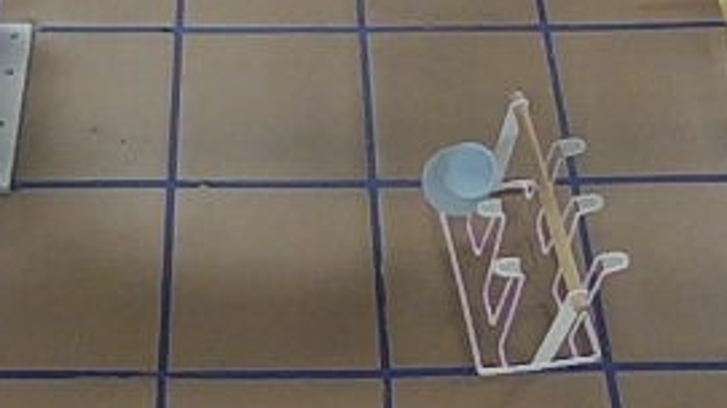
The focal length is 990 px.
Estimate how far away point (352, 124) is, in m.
1.22
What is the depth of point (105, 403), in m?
1.04
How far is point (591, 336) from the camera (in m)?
1.08
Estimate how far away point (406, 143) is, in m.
1.21
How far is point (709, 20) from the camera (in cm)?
129.9
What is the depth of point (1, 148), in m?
1.19
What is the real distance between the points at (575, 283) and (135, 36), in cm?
66.7
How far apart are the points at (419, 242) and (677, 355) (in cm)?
30.1
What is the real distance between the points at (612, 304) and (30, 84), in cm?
74.6
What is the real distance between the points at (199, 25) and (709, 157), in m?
0.66
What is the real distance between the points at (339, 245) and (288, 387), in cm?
18.3
